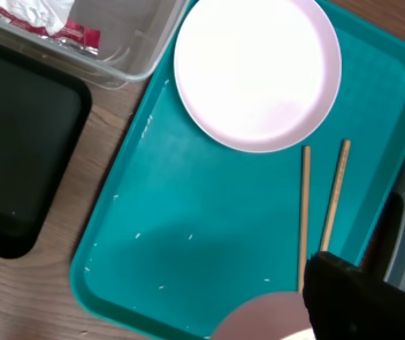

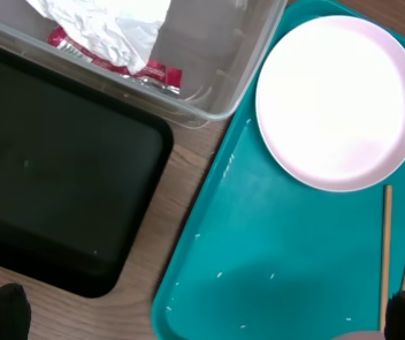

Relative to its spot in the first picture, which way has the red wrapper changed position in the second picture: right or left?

right

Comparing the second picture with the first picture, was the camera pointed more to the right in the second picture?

no

